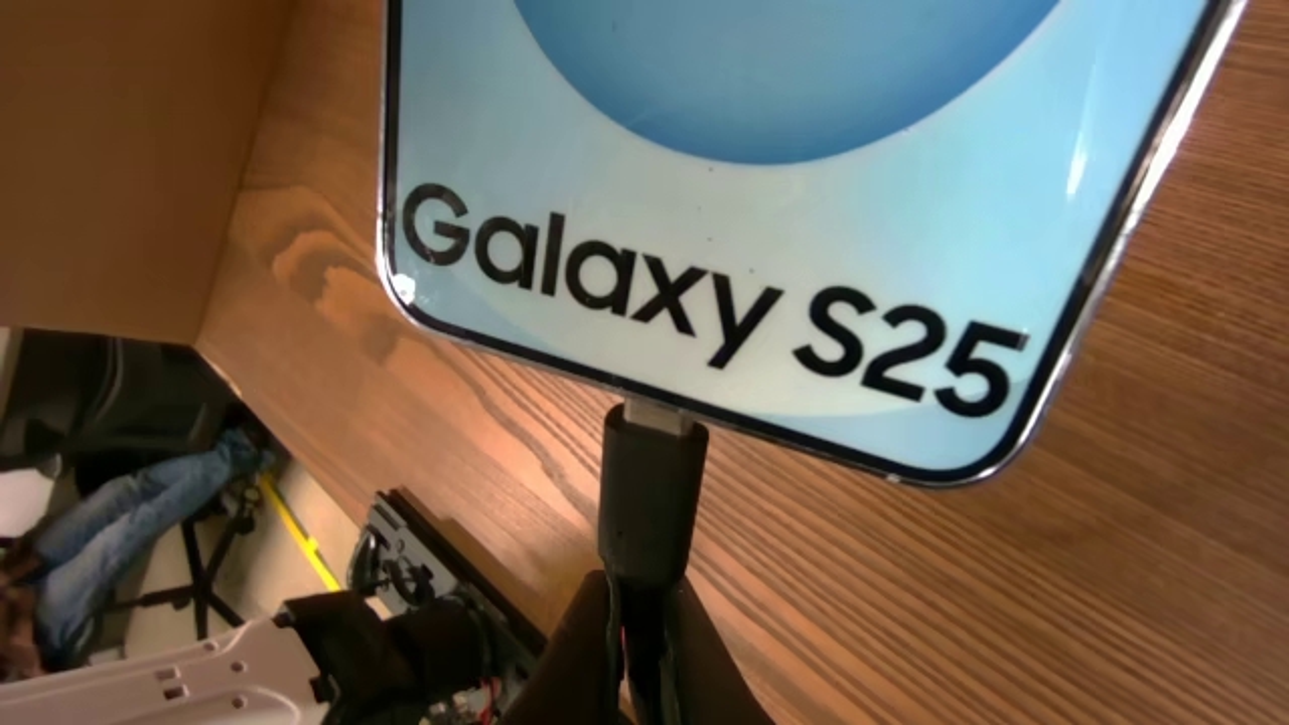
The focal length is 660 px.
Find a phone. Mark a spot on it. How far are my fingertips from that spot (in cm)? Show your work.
Where the fingertips would meet: pixel (636, 601), depth ~ 9.5 cm
Phone: pixel (768, 210), depth ~ 5.9 cm
Forward = object depth - fingertip depth = 5.9 - 9.5 = -3.6 cm
Right of the fingertips ~ 1.2 cm
Down from the fingertips ~ -4.8 cm
Distance = sqrt(forward**2 + right**2 + down**2) = sqrt((-3.6)**2 + 1.2**2 + (-4.8)**2) = 6.1 cm
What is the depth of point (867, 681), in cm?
34.3
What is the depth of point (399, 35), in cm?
6.5
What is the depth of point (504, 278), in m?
0.069
